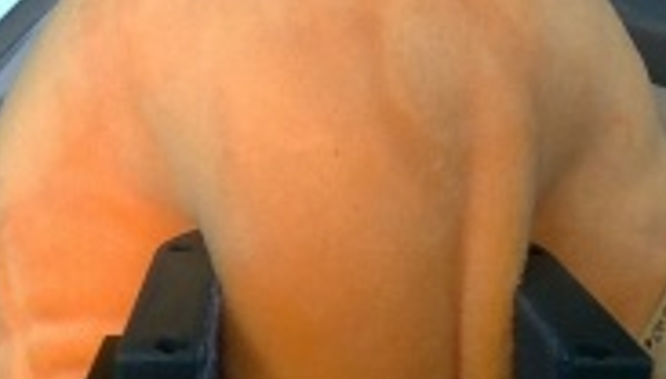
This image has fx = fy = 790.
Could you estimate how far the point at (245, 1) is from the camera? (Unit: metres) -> 0.088 metres
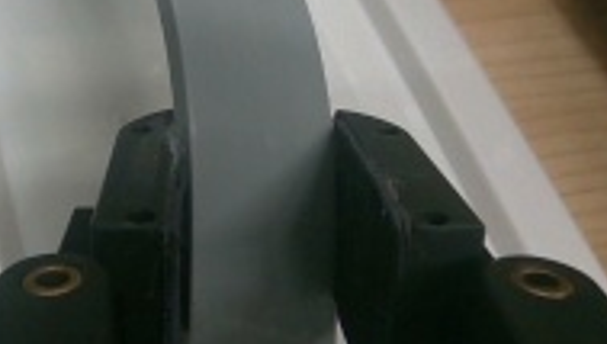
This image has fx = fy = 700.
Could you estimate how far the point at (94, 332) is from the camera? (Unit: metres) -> 0.062 metres
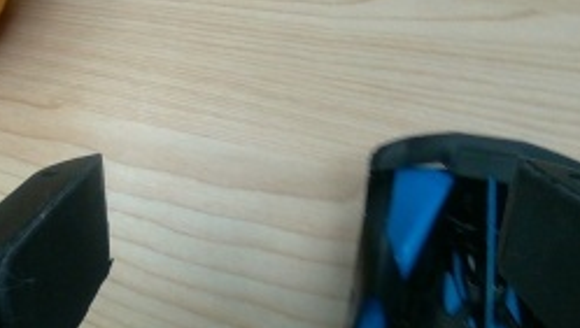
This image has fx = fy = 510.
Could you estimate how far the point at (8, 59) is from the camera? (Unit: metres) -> 0.223 metres
